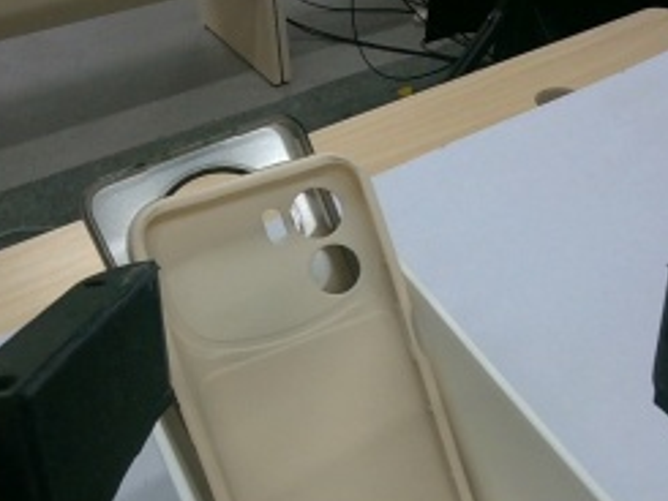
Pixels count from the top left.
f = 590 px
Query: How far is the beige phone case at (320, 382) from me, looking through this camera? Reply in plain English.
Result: Along the camera's viewing axis, the beige phone case at (320, 382) is 20.6 centimeters out.
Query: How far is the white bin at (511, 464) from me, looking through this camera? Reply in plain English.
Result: Along the camera's viewing axis, the white bin at (511, 464) is 18.4 centimeters out.
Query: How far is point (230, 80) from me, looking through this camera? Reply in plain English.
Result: Along the camera's viewing axis, point (230, 80) is 188.1 centimeters out.
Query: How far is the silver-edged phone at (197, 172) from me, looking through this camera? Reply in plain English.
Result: Along the camera's viewing axis, the silver-edged phone at (197, 172) is 20.2 centimeters out.
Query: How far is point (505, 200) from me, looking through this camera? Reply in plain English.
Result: Along the camera's viewing axis, point (505, 200) is 38.1 centimeters out.
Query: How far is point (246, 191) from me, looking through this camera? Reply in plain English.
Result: Along the camera's viewing axis, point (246, 191) is 20.2 centimeters out.
